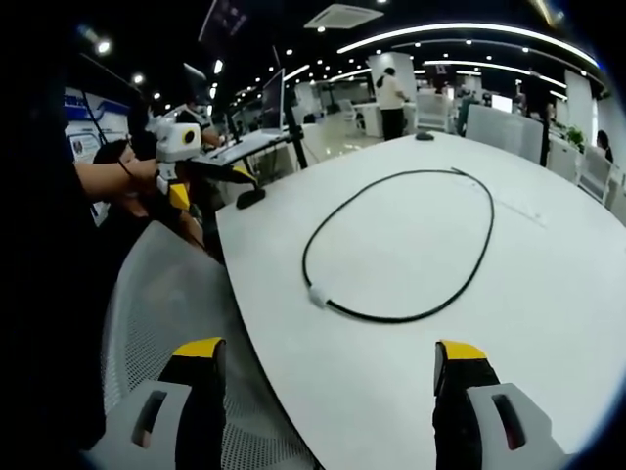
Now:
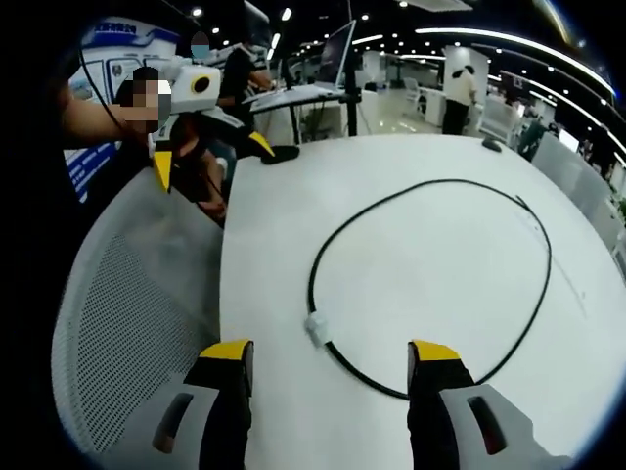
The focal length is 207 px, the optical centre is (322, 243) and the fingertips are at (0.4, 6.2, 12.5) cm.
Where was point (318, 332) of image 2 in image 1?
[319, 295]
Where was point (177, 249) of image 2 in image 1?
[190, 293]
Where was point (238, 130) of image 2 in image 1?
[222, 167]
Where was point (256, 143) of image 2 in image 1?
[241, 174]
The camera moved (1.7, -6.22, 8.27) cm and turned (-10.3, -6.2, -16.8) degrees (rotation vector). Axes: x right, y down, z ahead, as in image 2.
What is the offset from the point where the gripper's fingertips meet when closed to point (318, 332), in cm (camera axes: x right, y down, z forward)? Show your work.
Same point in image 1: (319, 295)
Lens distortion: too large to triangulate
Depth ≈ 18.3 cm
Right of the camera ≈ -0.4 cm
Down from the camera ≈ 8.4 cm
Offset = (right, down, depth) − fingertips = (-0.4, 8.4, 18.3) − (0.4, 6.2, 12.5) = (-0.8, 2.2, 5.8) cm
Between the fingers? no
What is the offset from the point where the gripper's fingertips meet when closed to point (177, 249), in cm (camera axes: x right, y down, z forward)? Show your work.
Same point in image 1: (190, 293)
Lens distortion: too large to triangulate
Depth ≈ 24.6 cm
Right of the camera ≈ -20.9 cm
Down from the camera ≈ 0.8 cm
Offset = (right, down, depth) − fingertips = (-20.9, 0.8, 24.6) − (0.4, 6.2, 12.5) = (-21.3, -5.4, 12.1) cm
Between the fingers? no
